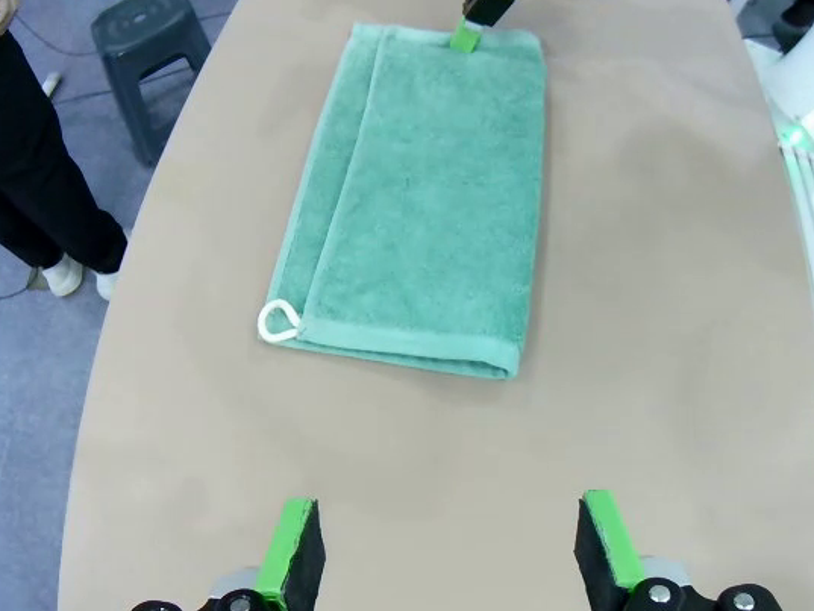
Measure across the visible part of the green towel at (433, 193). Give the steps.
True size ≈ 19.1 cm
Endpoints: (303, 173), (538, 210)
Size in pixels = √((538 − 303)² + (210 − 173)²) = 238 px
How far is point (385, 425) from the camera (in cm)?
36.6
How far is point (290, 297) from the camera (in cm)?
38.3
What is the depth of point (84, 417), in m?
0.345
